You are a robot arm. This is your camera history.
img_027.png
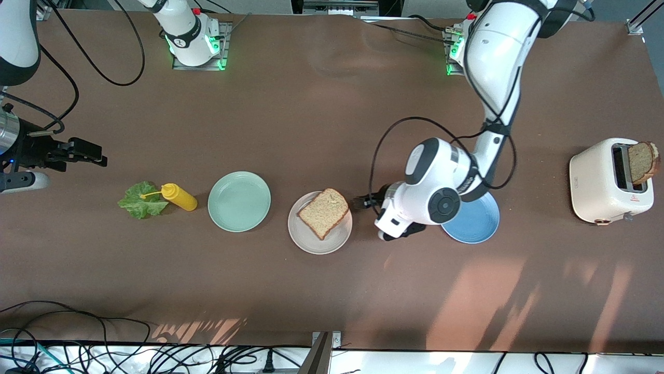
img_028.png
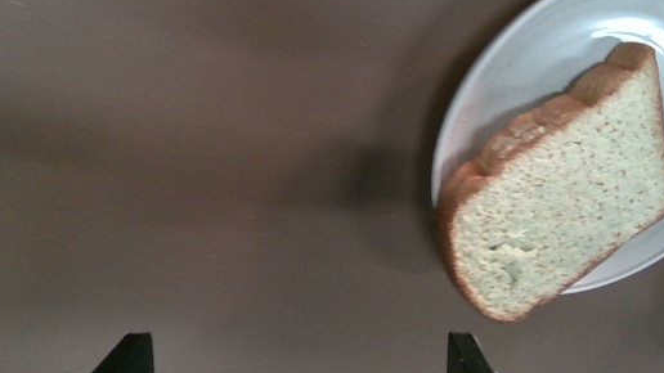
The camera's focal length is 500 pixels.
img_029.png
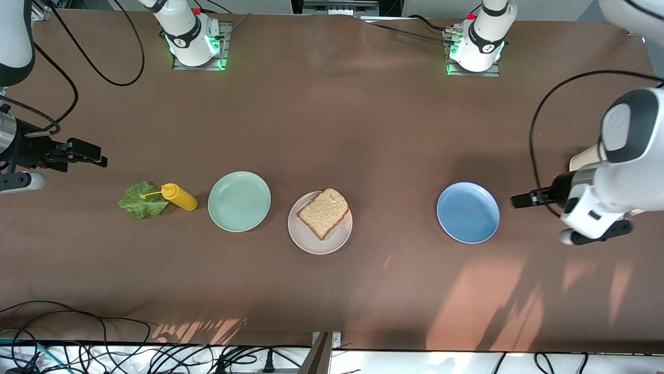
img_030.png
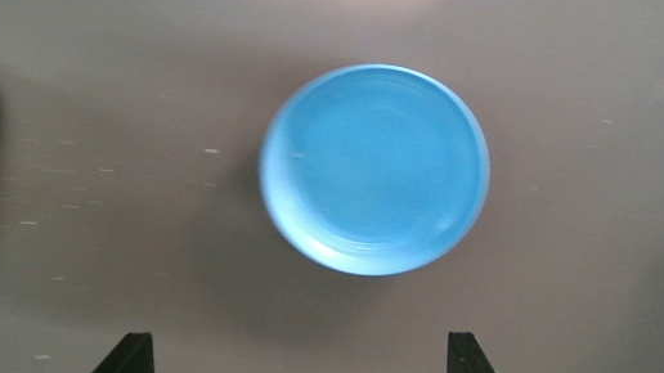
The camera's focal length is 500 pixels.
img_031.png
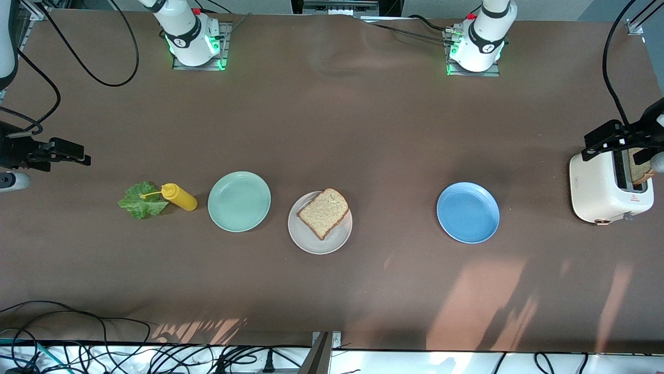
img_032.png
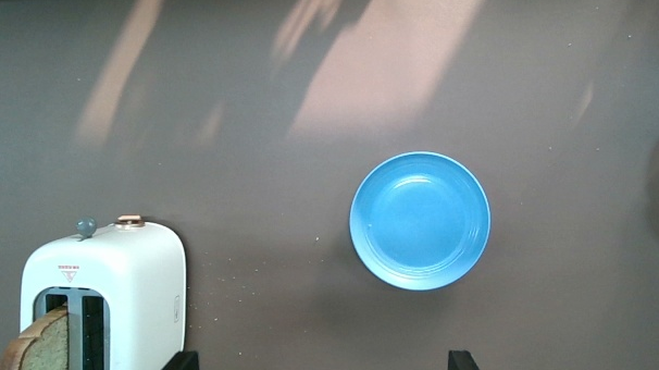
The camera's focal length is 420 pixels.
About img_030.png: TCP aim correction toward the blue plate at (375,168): 0.048 metres right / 0.022 metres up
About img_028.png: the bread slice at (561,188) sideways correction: 0.126 metres right
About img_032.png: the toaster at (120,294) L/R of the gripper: left
